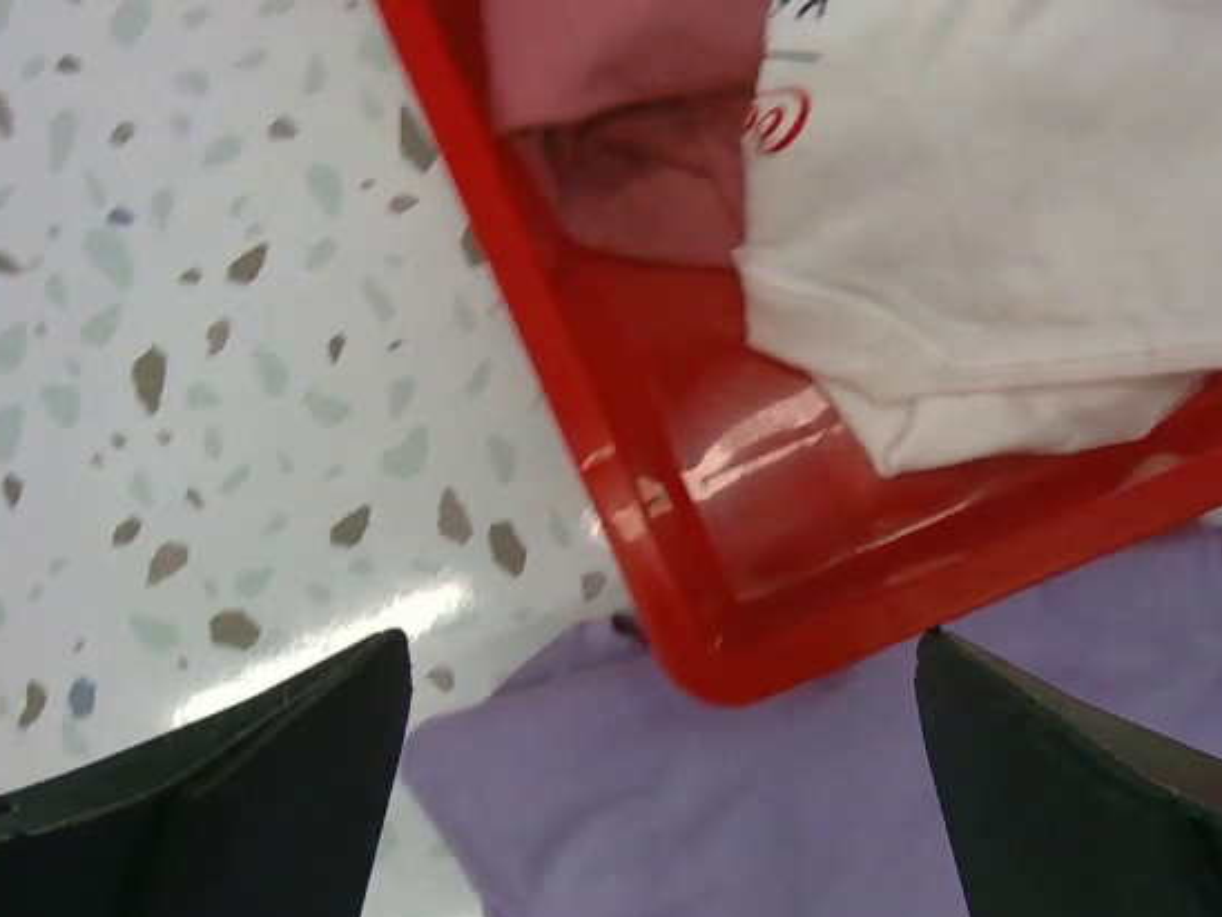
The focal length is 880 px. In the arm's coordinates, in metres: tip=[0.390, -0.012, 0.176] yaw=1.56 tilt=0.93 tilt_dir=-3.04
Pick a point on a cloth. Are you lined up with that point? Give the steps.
Cloth: at (719, 891)
Going straight down, the gripper lands at: (710, 630)
Offset right in the image ≈ 0.000 m
Offset up in the image ≈ -0.081 m
Image right, in the arm's axes = (cos(yaw), sin(yaw)) = (cos(1.56), sin(1.56)) = (0.011, 1.000)
Image up, in the arm's axes = (-sin(yaw), cos(yaw)) = (-1.000, 0.011)
Move = offset right · image right + offset up · image up = 0.000 · (0.011, 1.000) + (-0.081) · (-1.000, 0.011) = (0.081, -0.001) m
Goal = tip + move = (0.390, -0.012) + (0.081, -0.001) = (0.471, -0.013) m
Length of the move = √(0.081² + (-0.001)²) = 0.081 m
Lined up (within 0.02 m)? 0.081 ≥ 0.02, so no
